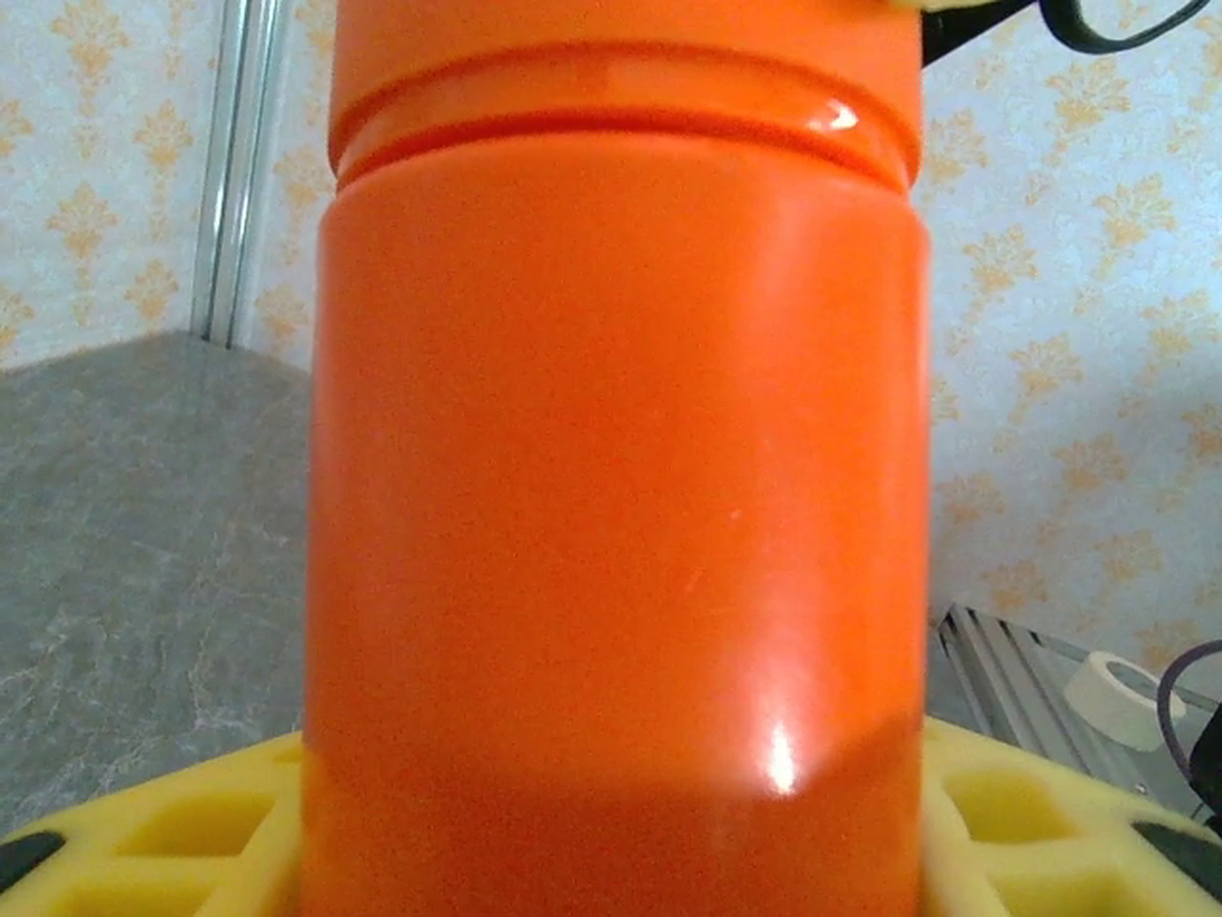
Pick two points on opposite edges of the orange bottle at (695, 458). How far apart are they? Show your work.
Real size ≈ 4.9 cm
Edges: (314, 458), (927, 458)
Apparent size = 927 - 314 = 613 px
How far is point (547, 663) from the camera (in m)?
0.051
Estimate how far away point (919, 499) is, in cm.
6.1
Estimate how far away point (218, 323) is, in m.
0.691
